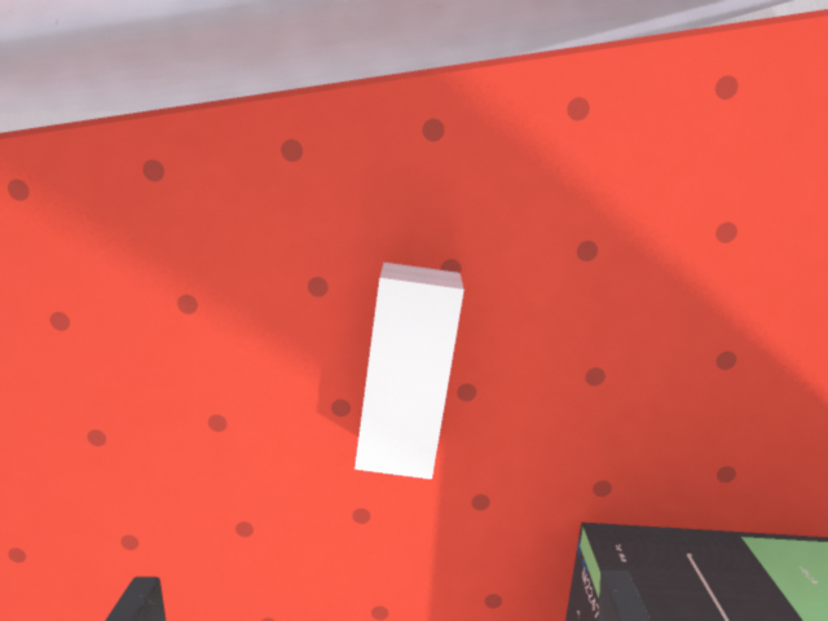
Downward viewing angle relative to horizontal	73 degrees
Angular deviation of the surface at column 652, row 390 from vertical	90 degrees
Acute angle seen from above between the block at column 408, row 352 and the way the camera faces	6 degrees
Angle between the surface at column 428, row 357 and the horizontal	0 degrees
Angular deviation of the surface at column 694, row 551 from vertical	0 degrees
